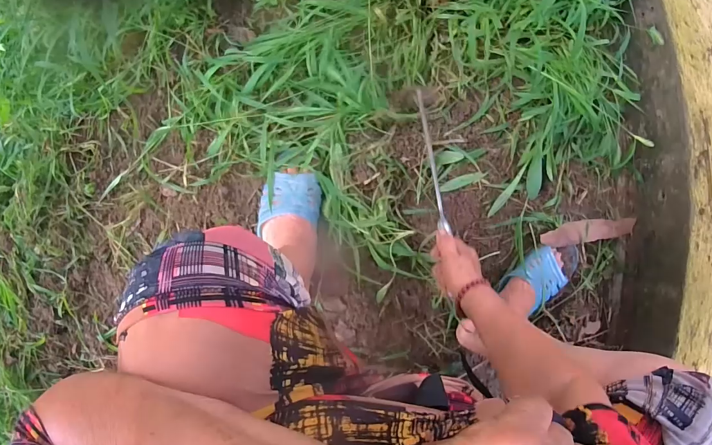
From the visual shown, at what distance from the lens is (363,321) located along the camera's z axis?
62.7cm

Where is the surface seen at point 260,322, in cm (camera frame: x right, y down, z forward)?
(-5.5, 5.8, 22.2)

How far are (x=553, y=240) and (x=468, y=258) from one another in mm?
186

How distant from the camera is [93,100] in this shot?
64.8cm

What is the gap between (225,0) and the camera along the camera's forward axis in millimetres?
640

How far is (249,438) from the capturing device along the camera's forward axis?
0.15 meters

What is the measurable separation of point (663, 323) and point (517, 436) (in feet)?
2.06

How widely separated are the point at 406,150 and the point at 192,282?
0.47 metres

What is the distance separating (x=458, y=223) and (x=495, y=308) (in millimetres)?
225

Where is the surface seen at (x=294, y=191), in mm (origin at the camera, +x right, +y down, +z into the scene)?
(-93, -46, 592)

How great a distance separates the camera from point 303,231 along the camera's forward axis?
1.892 feet

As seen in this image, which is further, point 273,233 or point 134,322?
point 273,233

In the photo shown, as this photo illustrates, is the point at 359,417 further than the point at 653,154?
No

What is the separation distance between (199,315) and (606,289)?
2.244 feet

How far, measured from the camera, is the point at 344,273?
25.22 inches

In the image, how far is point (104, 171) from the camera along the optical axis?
0.67 meters

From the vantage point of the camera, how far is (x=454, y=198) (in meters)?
0.64

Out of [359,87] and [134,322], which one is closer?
[134,322]

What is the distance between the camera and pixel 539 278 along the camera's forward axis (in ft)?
1.93

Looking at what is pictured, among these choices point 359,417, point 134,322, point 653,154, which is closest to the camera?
point 134,322

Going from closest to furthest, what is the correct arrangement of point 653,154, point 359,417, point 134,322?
1. point 134,322
2. point 359,417
3. point 653,154

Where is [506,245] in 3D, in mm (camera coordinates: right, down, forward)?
(255, 40, 640)

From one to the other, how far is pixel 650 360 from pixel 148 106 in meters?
0.90
